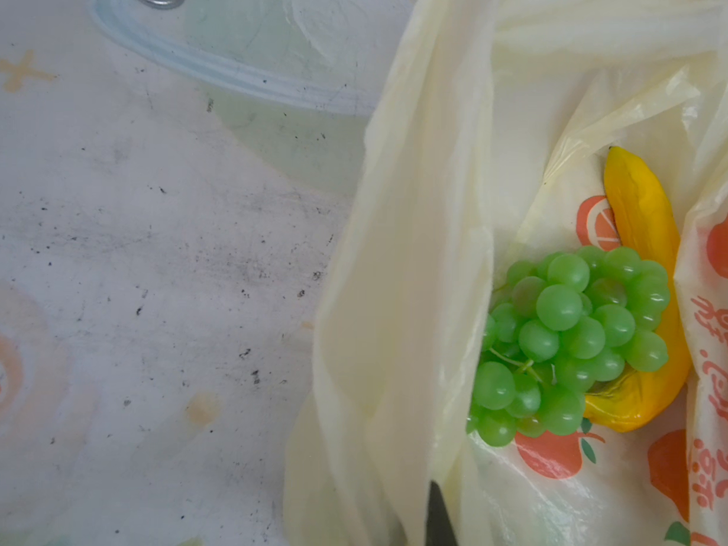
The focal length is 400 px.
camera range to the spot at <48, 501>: 6.3 inches
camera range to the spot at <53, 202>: 7.7 inches
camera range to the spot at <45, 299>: 7.2 inches
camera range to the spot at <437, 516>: 3.1 inches
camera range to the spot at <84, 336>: 7.1 inches
